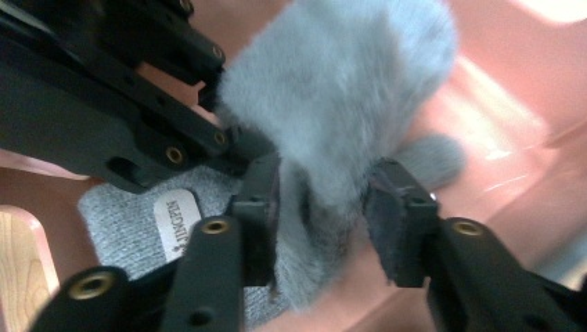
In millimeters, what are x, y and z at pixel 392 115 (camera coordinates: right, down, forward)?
(35, -18, 107)

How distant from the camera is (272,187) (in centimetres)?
8.1

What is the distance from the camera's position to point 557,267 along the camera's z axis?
0.151 metres

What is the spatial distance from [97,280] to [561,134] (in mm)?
227

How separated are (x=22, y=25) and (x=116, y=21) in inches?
1.64

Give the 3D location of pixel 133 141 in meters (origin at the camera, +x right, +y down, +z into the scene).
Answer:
(-0.046, -0.007, 0.086)

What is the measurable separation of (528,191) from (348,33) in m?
0.137

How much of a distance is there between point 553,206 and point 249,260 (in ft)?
0.571

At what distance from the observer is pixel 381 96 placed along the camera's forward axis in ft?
0.315

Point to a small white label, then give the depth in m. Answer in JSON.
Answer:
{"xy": [176, 219], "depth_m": 0.149}

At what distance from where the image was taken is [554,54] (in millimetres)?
151

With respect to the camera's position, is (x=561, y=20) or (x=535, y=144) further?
(x=535, y=144)

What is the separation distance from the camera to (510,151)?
0.570 feet

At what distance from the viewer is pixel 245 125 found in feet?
0.424

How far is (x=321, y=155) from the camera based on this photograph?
11.5cm

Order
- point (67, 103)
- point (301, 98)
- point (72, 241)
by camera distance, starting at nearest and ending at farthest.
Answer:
1. point (67, 103)
2. point (301, 98)
3. point (72, 241)

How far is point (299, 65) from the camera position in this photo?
12.2cm
